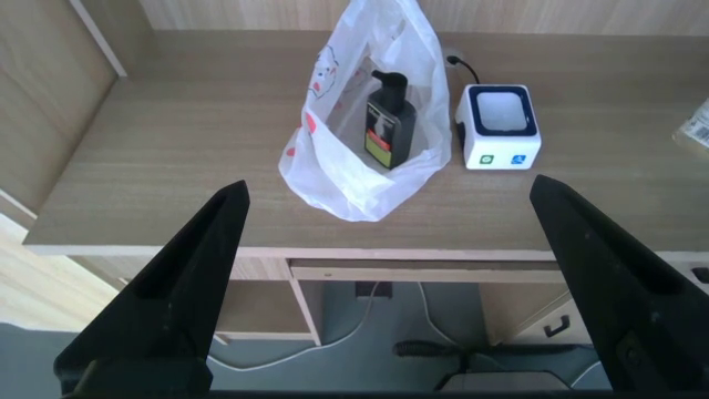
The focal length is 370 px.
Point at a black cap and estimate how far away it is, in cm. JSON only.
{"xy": [394, 82], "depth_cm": 41.9}
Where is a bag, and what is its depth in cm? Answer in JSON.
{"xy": [382, 39], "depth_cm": 56.7}
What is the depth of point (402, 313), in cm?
108.9
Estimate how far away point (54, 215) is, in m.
0.479
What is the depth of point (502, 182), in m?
0.503
